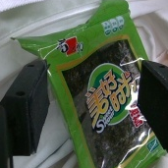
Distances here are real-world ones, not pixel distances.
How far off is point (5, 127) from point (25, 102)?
0.043 ft

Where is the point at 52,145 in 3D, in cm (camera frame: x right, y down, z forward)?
(-2.6, 5.0, 17.7)

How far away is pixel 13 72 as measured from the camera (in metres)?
0.172

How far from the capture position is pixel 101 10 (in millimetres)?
175

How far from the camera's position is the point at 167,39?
24.3 cm

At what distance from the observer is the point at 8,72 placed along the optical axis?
0.165 metres

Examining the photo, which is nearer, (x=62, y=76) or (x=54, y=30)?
(x=62, y=76)

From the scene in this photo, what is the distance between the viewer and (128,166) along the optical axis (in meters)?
0.176

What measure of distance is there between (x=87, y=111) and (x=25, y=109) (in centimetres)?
9.1

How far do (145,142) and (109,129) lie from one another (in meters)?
0.036

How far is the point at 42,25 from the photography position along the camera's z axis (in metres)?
0.171

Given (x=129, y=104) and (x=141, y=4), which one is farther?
(x=141, y=4)

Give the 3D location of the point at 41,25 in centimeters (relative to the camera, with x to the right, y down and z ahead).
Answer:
(-3.4, -4.7, 17.1)

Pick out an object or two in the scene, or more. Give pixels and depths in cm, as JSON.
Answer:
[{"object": "green seaweed snack packet", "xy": [103, 92], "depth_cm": 17.5}]

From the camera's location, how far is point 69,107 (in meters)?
0.155

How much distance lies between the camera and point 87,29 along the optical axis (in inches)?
6.42

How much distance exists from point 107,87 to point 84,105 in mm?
28

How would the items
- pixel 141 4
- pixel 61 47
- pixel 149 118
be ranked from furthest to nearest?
pixel 141 4, pixel 61 47, pixel 149 118
